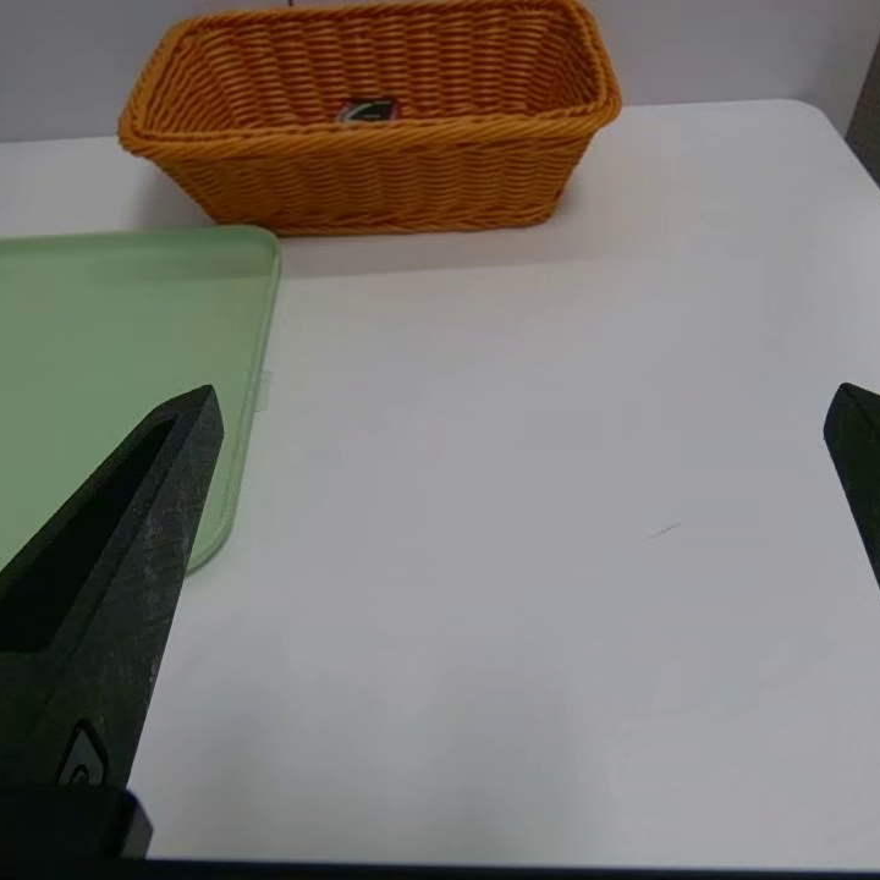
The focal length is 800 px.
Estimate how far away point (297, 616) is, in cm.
33.3
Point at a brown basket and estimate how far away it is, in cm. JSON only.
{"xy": [491, 71], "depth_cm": 57.8}
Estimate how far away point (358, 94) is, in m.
0.59
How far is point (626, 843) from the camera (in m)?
0.27
